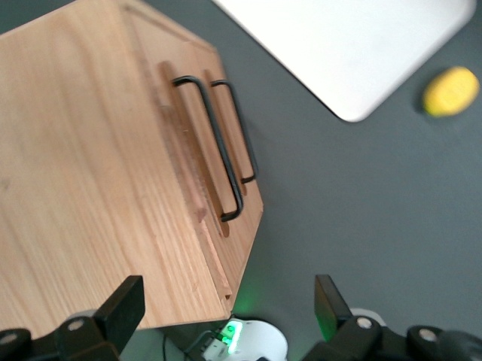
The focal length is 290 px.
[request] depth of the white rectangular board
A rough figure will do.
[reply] 52 centimetres
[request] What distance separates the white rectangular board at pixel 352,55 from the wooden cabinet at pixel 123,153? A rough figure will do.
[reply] 44 centimetres
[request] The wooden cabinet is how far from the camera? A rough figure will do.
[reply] 28 centimetres
